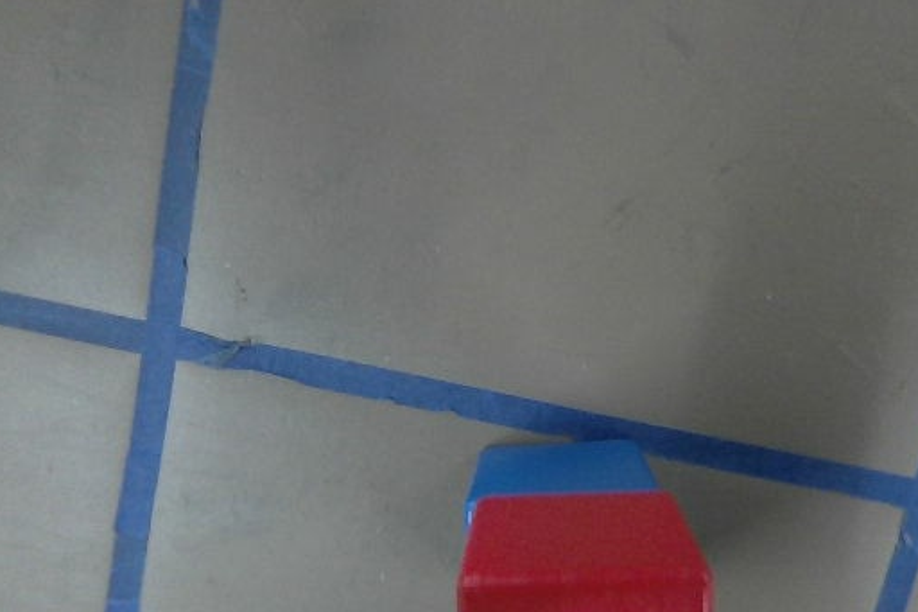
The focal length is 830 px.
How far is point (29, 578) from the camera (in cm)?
25.6
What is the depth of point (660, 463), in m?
0.26
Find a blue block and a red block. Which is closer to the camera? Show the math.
Blue block: pixel (608, 465), depth ~ 22.7 cm
Red block: pixel (585, 587), depth ~ 15.9 cm
Depths: 15.9 < 22.7
Closer to the camera: red block
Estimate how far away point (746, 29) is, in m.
0.23
